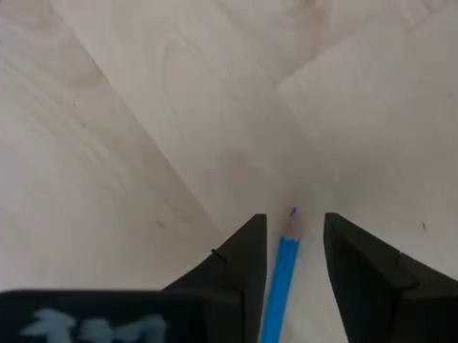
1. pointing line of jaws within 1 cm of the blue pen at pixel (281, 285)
Nope
